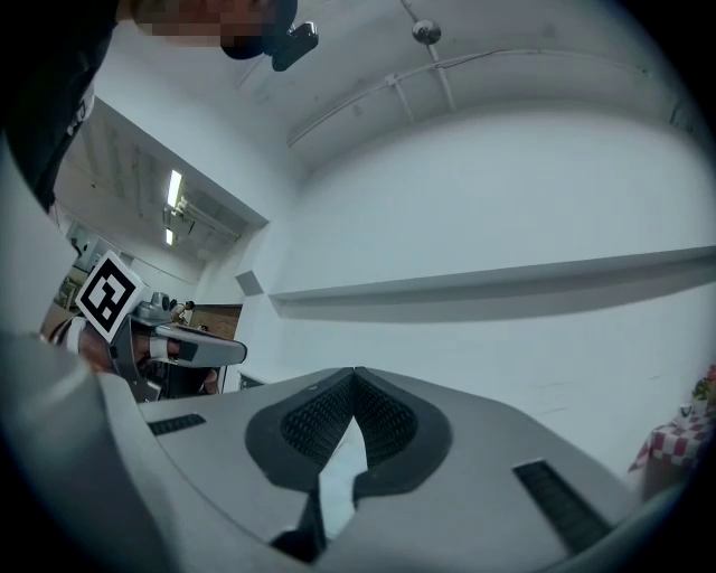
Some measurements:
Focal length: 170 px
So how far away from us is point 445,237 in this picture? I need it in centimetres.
63.7 cm.

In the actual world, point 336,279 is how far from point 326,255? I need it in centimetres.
20.3 cm.

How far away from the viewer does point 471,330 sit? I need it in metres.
0.578 m.

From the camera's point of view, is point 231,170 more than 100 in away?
Nope.

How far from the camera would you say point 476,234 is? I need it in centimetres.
57.0 cm.

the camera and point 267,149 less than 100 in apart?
Yep.

